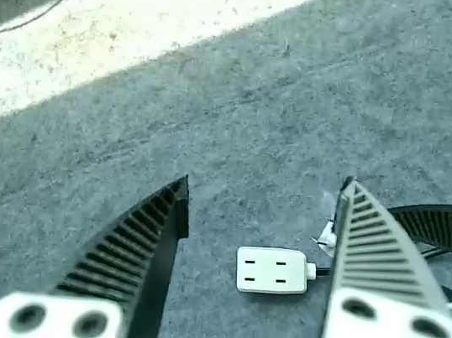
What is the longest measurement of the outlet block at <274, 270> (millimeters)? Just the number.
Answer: 56
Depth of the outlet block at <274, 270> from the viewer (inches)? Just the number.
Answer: 10.4
